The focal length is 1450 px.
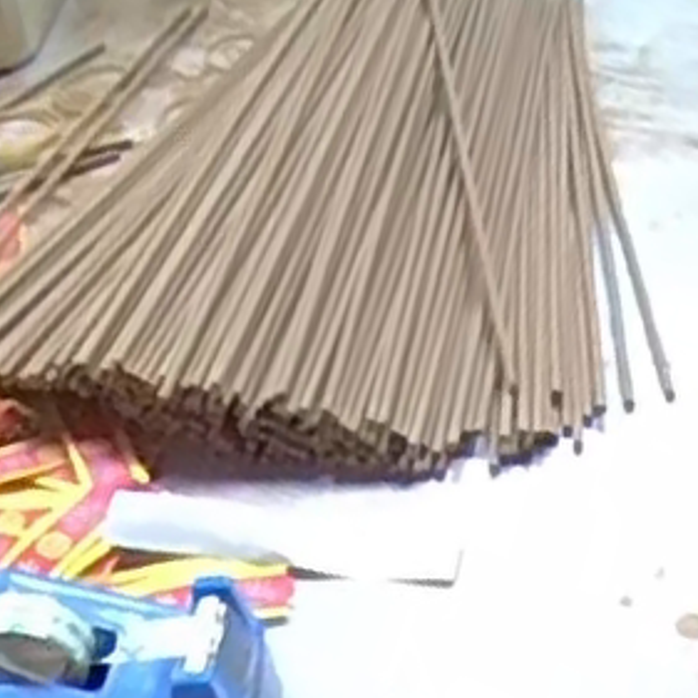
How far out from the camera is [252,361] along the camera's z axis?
0.51m

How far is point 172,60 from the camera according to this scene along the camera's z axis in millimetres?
760

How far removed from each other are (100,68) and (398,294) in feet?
0.97

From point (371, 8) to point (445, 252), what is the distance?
0.583ft

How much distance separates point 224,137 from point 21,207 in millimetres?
107

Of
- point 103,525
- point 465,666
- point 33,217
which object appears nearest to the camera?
point 465,666

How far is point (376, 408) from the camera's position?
500 mm

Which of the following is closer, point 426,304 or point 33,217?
point 426,304

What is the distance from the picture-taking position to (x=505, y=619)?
44.5 cm

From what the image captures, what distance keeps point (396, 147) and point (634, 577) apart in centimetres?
23.4

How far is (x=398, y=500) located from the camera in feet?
1.61

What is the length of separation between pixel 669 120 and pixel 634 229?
0.08m

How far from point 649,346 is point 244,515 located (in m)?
0.16

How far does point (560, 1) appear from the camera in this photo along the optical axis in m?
0.73

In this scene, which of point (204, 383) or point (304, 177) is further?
point (304, 177)

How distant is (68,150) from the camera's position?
695 millimetres

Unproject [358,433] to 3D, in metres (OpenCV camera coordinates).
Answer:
(0.004, 0.029, 0.500)

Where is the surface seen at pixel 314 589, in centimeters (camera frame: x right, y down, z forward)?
(-1.1, 7.6, 46.6)

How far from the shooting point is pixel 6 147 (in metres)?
0.71

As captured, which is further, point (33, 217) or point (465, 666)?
point (33, 217)

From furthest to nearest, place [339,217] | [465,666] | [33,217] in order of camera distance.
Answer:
[33,217], [339,217], [465,666]

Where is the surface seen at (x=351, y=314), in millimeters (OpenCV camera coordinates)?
(1, -13, 533)

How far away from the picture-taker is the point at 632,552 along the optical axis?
454 mm
